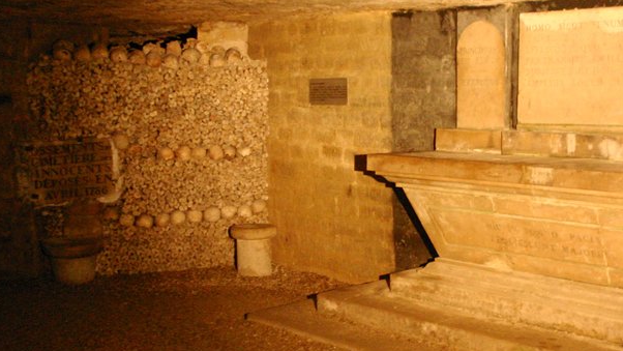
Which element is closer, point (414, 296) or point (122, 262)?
point (414, 296)

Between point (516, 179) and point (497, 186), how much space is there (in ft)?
0.57

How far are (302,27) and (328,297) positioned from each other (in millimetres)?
2559

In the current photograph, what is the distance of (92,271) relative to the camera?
259 inches

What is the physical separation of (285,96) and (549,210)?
3.31m

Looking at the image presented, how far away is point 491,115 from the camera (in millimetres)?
5057

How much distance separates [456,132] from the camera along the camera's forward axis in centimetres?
526

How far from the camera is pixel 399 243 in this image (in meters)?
5.81

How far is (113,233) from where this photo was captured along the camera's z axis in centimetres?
680

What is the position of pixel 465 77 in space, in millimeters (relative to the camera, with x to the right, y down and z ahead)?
(1153, -739, 5202)

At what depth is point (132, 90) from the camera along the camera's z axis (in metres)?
6.70

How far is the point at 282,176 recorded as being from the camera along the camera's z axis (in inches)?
271

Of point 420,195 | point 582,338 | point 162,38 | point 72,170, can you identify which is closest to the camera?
point 582,338

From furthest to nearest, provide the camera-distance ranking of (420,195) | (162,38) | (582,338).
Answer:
1. (162,38)
2. (420,195)
3. (582,338)

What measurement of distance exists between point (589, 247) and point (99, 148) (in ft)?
14.8

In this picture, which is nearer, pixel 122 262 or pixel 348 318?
pixel 348 318

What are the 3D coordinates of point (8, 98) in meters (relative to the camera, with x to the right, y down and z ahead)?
(-2.62, -0.68, 6.50)

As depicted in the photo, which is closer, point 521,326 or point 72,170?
point 521,326

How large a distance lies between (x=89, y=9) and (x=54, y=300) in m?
2.32

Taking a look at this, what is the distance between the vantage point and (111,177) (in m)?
6.76

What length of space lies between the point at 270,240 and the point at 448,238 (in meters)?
2.54

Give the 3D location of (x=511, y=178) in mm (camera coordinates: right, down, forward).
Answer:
(1156, 19, 3991)

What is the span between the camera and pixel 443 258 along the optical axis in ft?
16.0
